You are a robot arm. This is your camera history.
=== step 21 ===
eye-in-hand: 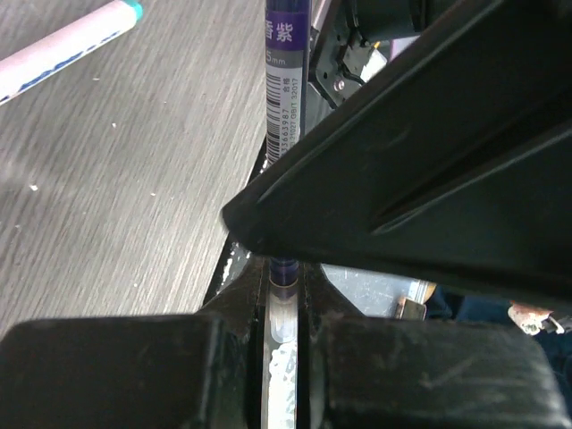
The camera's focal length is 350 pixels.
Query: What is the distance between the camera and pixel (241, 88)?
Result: I'd say 249 mm.
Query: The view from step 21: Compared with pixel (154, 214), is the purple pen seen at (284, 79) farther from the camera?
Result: Nope
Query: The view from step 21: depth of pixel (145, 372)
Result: Pixel (145, 372) sits about 30 mm away.
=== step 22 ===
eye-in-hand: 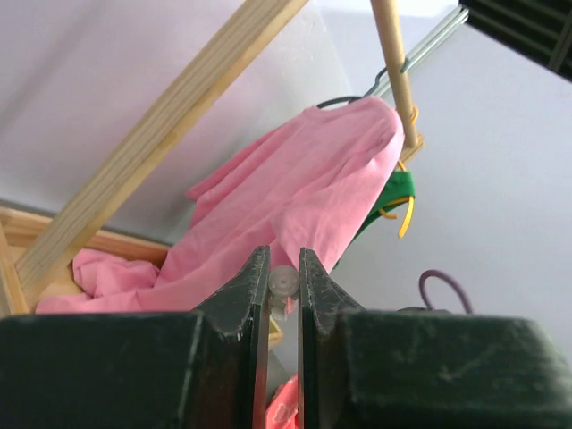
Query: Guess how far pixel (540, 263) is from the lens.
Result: Maybe 708 mm.
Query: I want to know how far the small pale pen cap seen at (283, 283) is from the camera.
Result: The depth is 123 mm.
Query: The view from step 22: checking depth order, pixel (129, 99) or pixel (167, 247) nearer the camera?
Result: Pixel (129, 99), by the look of it.
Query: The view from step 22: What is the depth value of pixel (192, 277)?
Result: The camera is 457 mm from pixel (192, 277).
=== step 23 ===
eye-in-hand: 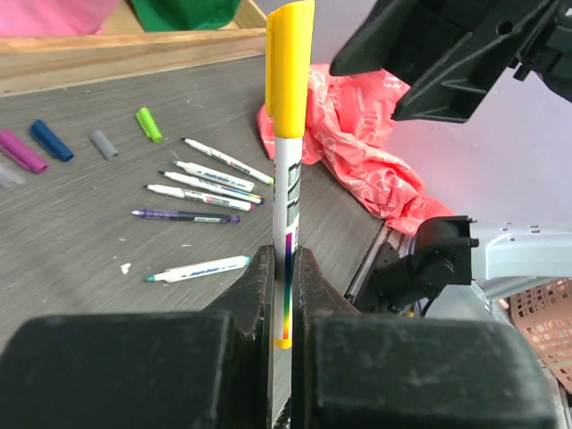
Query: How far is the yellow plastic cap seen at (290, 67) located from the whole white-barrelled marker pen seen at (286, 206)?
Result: Around 47 mm.
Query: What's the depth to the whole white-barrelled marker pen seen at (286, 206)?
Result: It's about 128 mm away.
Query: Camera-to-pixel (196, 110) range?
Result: Estimated at 467 mm.
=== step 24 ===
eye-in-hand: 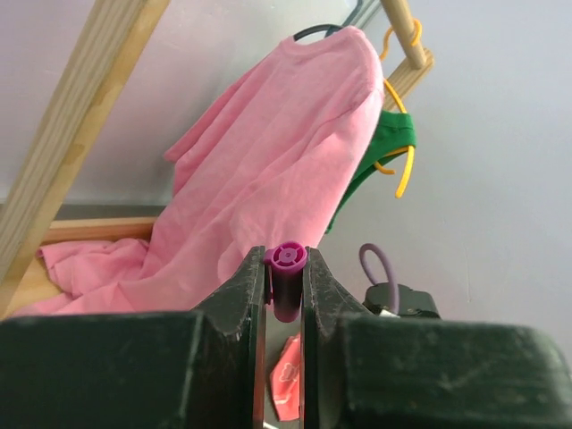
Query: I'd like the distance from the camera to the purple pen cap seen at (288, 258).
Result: Depth: 120 mm.
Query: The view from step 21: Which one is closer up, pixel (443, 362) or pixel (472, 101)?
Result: Pixel (443, 362) is closer to the camera.
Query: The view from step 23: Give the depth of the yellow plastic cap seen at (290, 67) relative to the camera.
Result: It's about 108 mm away.
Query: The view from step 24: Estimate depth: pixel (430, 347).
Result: Somewhere near 32 mm.
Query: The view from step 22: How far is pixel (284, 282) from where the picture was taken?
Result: About 124 mm from the camera.
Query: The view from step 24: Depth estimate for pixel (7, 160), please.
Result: I'd say 508 mm.
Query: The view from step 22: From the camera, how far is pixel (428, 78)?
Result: Somewhere near 902 mm.
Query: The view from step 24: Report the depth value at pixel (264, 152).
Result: Maybe 413 mm.
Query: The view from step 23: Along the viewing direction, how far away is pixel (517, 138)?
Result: Around 616 mm.
